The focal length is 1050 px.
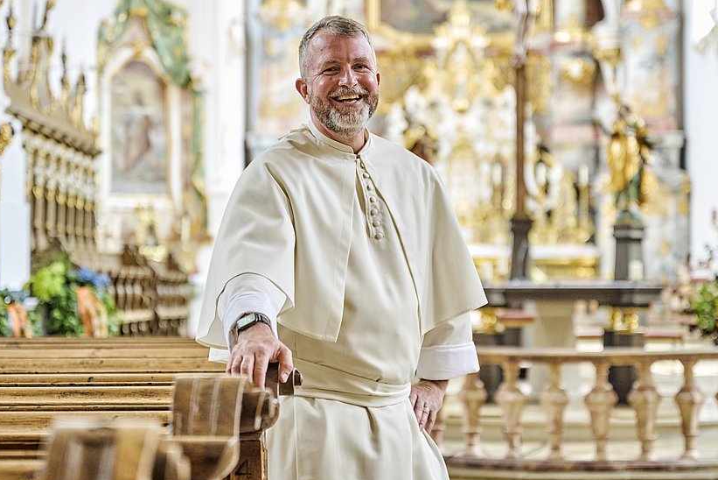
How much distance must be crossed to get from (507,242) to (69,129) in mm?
8951

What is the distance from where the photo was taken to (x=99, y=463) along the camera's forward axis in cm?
102

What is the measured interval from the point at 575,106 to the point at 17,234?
39.6 ft

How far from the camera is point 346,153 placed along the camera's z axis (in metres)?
2.29

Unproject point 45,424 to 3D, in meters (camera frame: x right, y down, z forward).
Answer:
(-0.58, 0.34, 1.96)

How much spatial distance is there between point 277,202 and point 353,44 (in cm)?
36

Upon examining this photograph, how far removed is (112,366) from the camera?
2.89m

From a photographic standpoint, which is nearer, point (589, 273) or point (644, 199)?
point (644, 199)

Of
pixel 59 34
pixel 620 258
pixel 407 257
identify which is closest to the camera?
pixel 407 257

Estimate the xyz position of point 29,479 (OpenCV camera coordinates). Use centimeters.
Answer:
(-39, 28, 125)

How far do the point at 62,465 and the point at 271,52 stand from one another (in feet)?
59.0

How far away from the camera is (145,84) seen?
16406 millimetres

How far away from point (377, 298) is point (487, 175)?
15.5 m

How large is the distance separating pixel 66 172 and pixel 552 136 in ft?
33.8

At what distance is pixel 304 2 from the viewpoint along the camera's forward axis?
1880cm

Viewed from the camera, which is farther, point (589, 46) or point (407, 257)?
point (589, 46)

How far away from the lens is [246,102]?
1864 centimetres

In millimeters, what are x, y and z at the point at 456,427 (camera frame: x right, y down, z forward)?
(620, 1198, 6714)

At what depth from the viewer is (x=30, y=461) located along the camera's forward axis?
4.81 feet

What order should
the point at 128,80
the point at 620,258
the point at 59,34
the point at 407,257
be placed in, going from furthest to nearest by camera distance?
the point at 128,80 → the point at 59,34 → the point at 620,258 → the point at 407,257

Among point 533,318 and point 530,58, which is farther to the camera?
point 530,58

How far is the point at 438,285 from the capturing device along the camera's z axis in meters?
2.36

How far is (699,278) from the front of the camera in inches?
521
